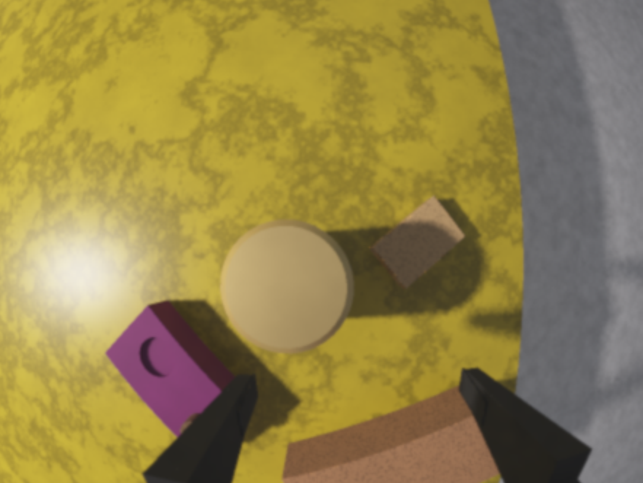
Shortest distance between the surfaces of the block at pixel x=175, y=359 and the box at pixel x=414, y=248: 16.5 centimetres
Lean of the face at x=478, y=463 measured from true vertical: 90°
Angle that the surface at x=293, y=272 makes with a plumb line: 90°
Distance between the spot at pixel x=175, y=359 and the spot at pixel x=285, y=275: 14.2 centimetres
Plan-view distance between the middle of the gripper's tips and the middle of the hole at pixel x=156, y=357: 15.6 centimetres
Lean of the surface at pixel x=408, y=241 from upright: 90°
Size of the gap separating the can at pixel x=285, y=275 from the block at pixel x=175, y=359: 6.9 centimetres
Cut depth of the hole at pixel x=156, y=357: 0.6 centimetres
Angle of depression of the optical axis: 87°
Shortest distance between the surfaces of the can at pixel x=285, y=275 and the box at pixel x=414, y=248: 2.7 centimetres
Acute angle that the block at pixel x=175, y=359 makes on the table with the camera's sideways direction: 48°
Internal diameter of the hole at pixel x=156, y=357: 3.4 centimetres
